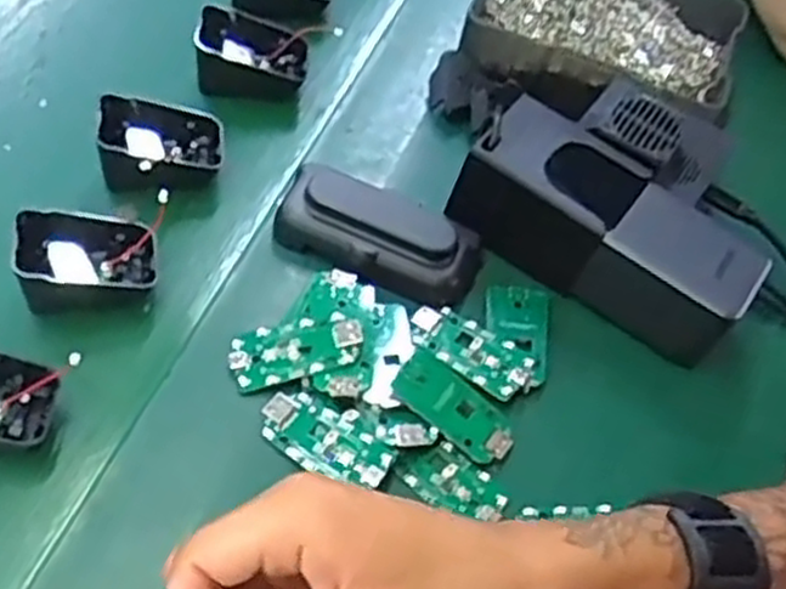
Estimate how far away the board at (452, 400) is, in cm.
42.8
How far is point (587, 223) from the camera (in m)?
0.438
